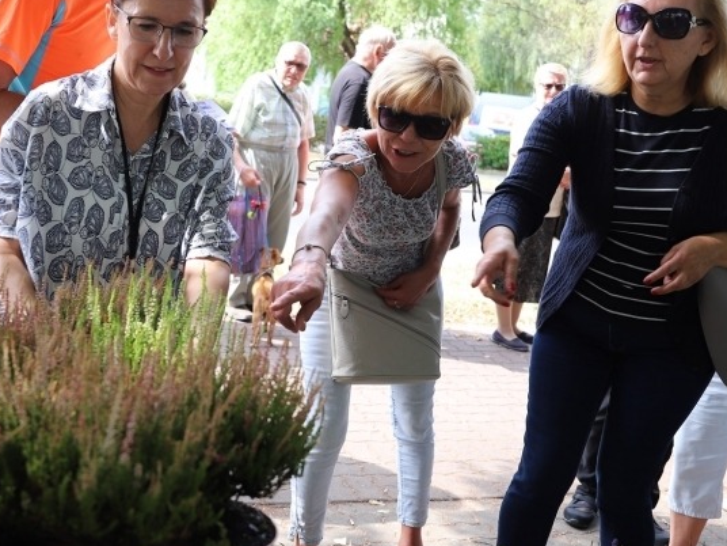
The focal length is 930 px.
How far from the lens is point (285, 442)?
4.43ft

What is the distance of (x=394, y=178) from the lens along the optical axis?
125 inches

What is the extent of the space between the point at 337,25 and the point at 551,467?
2649 centimetres

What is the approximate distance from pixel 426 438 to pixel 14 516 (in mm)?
2476

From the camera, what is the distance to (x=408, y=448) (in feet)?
11.6

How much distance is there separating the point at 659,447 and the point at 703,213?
2.27ft

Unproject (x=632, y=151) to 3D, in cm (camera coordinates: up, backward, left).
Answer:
(35, -277, -76)

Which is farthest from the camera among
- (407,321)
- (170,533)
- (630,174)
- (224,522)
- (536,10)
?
(536,10)

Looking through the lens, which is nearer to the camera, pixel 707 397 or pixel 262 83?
pixel 707 397

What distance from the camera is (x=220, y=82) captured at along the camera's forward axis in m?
27.2

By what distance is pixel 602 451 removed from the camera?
9.68 ft

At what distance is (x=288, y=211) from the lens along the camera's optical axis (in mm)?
8038

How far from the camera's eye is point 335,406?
130 inches

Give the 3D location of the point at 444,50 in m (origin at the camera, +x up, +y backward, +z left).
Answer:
(0.72, -3.07, -0.26)

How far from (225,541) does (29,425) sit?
32 centimetres

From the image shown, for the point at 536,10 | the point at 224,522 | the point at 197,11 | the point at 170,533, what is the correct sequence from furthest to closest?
the point at 536,10 > the point at 197,11 > the point at 224,522 > the point at 170,533

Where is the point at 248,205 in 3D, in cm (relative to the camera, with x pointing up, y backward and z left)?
(52, -718, 89)

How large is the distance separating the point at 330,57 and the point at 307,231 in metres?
26.7

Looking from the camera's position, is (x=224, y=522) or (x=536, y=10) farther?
(x=536, y=10)

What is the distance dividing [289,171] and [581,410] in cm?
529

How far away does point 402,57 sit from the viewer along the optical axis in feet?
9.84

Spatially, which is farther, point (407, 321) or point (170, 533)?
point (407, 321)

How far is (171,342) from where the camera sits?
1.44m
